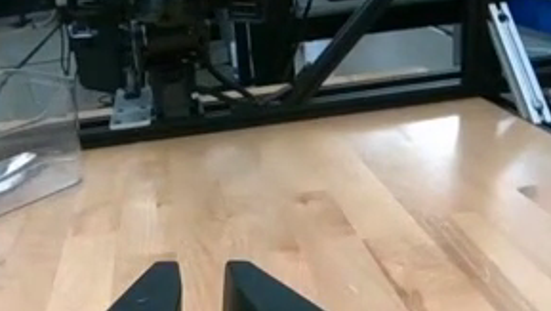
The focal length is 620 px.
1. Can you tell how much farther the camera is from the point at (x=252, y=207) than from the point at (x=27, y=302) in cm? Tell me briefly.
12.7 centimeters farther.
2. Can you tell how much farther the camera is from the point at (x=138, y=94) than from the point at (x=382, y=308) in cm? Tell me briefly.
42.6 centimeters farther.
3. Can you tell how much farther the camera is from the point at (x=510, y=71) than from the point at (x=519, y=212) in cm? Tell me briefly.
21.6 centimeters farther.
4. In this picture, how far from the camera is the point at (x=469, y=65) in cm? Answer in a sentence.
The depth is 77.3 centimeters.
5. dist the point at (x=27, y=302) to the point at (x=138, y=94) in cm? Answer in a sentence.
I'd say 44.7 centimeters.
